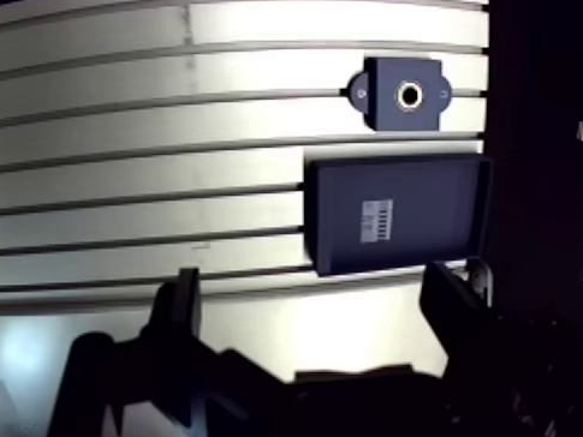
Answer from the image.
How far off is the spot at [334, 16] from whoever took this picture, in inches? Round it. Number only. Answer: 17
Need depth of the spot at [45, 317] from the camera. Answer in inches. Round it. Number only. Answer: 19
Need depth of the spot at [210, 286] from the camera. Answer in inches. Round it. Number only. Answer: 20
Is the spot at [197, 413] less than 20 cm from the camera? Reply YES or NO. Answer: YES
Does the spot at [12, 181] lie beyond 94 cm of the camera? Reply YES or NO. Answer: NO
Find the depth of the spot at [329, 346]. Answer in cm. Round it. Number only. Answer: 58
